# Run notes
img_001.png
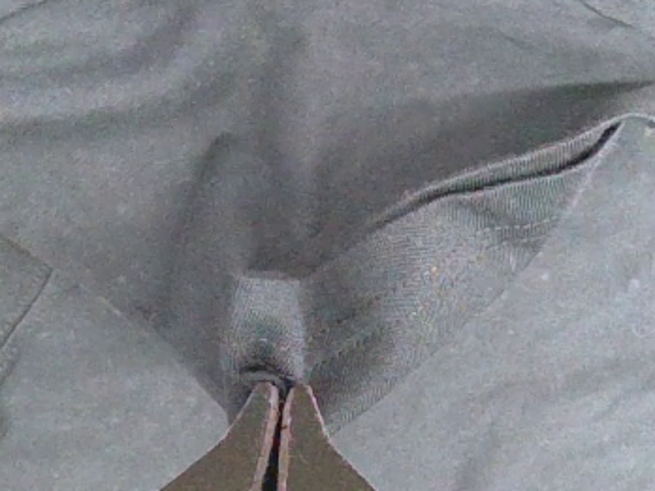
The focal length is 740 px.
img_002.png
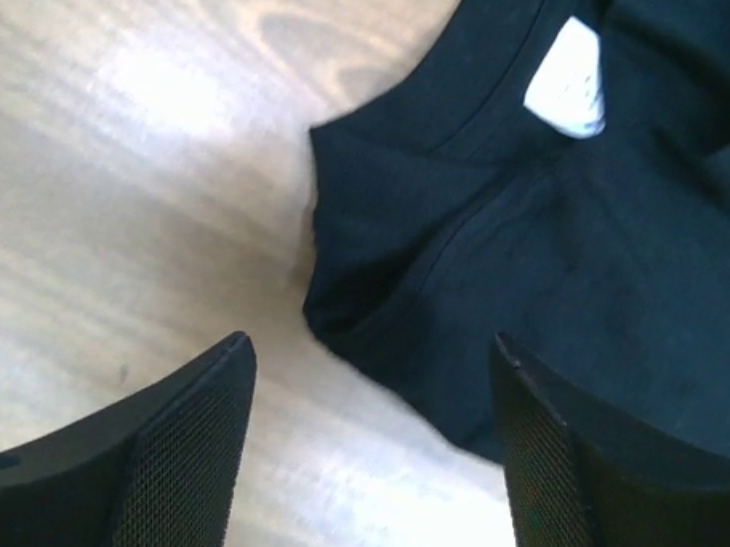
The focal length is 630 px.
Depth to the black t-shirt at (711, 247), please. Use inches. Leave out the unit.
8.1
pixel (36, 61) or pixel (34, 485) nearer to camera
pixel (34, 485)
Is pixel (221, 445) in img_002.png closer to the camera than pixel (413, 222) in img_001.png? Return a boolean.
true
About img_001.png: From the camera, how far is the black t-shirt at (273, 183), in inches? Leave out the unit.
8.1
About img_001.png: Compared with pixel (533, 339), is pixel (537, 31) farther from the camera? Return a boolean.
false
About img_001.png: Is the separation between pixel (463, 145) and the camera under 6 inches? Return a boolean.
false
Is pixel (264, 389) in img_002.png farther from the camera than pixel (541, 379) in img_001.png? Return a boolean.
false
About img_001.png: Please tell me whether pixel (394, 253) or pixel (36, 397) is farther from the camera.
pixel (36, 397)
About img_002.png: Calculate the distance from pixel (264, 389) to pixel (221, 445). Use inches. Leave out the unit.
2.5
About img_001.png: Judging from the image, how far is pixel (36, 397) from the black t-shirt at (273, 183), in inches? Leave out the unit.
3.7
